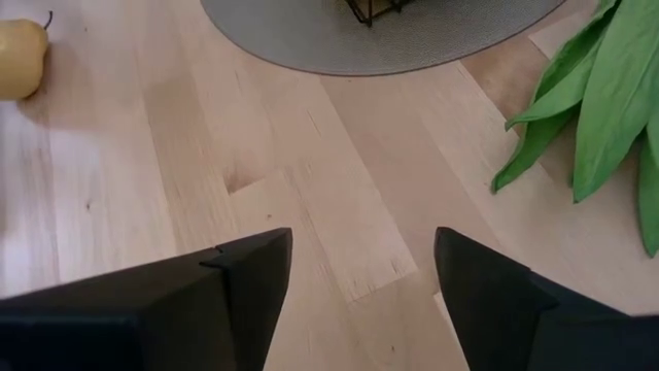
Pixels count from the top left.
In standard pixel coordinates, does the yellow fruit at x=24, y=36 have a larger x-coordinate than the green leaf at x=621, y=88? Answer: No.
If the gripper were directly over the yellow fruit at x=24, y=36 but should be over the green leaf, which way should it shift to correct the error, right or left? Answer: Right.
If they were exactly equal in size, which would fill more of the frame: the yellow fruit at x=24, y=36 or the green leaf? Answer: The green leaf.
